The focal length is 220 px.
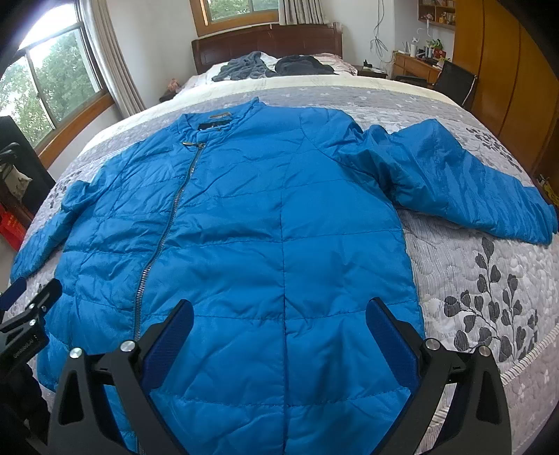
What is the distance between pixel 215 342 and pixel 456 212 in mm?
234

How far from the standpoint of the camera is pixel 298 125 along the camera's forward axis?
0.266m

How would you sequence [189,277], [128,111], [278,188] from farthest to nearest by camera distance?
1. [128,111]
2. [278,188]
3. [189,277]

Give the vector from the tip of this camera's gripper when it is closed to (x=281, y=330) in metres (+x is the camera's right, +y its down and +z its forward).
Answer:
(0.000, 0.024, 0.000)

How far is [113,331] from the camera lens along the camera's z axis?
0.435 ft

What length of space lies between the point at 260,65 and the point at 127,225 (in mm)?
2201

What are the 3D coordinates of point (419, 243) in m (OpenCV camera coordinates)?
(0.133, 0.005, 0.171)

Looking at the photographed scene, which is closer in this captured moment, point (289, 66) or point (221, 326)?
point (221, 326)

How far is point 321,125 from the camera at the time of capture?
24.9 centimetres

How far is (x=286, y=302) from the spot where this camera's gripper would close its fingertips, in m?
0.013

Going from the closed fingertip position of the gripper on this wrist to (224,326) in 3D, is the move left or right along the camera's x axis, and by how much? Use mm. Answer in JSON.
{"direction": "left", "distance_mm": 38}

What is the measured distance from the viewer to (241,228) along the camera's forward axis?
0.581 feet

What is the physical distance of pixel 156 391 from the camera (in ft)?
0.356

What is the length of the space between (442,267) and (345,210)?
0.355ft

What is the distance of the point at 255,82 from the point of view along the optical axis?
512 millimetres

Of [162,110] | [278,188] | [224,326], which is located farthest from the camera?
[162,110]

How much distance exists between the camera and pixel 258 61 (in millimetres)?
1626

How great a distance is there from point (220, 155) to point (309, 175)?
0.126 meters

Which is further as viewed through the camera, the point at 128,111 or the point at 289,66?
the point at 128,111

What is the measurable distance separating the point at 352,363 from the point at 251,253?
10.8 cm

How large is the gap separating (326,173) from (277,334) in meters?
0.153

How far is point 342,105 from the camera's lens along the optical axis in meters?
0.340

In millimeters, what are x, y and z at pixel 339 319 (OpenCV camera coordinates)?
(39, 53, 129)

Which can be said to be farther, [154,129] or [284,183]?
[154,129]

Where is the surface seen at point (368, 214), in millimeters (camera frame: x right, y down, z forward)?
(74, -19, 167)

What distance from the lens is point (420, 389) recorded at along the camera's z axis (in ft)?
0.135

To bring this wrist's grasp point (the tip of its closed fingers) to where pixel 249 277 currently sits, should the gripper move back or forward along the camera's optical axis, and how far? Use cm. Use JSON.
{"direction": "forward", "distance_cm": 2.3}
